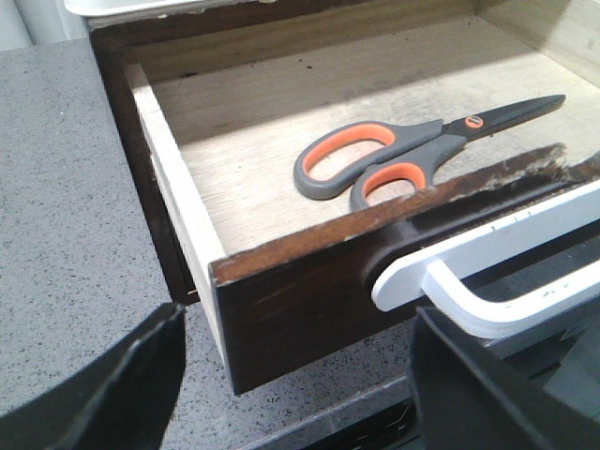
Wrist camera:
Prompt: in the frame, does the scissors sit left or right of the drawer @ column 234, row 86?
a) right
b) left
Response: a)

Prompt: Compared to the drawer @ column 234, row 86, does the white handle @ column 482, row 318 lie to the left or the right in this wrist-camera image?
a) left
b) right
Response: b)

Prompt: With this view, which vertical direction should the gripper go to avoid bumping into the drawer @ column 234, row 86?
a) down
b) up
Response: a)

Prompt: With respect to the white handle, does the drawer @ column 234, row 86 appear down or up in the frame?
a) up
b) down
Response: a)

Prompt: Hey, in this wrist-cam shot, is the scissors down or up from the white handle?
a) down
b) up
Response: b)

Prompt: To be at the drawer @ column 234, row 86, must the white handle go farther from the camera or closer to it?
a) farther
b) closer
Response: a)

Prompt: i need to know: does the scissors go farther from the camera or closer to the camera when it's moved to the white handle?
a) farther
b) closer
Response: b)

